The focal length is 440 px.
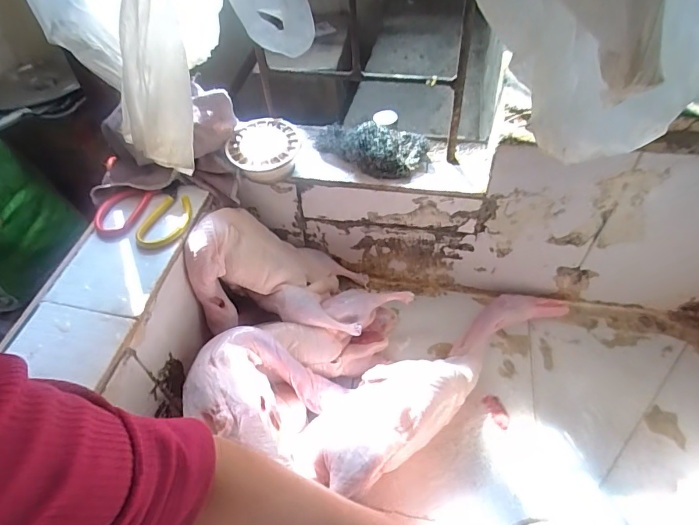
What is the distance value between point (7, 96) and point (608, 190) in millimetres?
1366

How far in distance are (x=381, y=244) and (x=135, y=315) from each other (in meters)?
0.351

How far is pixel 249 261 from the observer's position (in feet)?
1.864

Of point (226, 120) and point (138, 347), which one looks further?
point (226, 120)

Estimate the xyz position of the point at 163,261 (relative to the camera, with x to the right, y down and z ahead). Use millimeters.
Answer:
(-208, -2, 491)

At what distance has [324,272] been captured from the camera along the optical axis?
2.231ft

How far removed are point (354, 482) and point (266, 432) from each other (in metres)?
0.111

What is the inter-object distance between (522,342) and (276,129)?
0.466 meters

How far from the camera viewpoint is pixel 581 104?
0.888ft

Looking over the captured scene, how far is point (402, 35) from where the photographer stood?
3.496ft

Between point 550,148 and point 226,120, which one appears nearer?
point 550,148

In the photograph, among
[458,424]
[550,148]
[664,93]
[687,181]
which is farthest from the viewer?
[458,424]

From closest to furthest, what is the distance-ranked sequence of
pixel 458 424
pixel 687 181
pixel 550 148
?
pixel 550 148 < pixel 687 181 < pixel 458 424

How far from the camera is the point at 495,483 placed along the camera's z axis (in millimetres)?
547

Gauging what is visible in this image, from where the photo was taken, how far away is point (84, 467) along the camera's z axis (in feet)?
0.694

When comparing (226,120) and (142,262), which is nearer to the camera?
(142,262)

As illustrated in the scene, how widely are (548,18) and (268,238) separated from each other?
17.73 inches

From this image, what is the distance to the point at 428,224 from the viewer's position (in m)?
0.610

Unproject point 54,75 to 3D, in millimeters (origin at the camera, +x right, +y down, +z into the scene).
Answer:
(-791, -500, 1181)

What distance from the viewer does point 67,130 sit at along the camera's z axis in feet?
3.733

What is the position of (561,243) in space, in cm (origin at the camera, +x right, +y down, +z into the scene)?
(28.7, -2.6, 59.6)

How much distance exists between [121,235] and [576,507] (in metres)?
0.626

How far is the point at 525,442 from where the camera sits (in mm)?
571
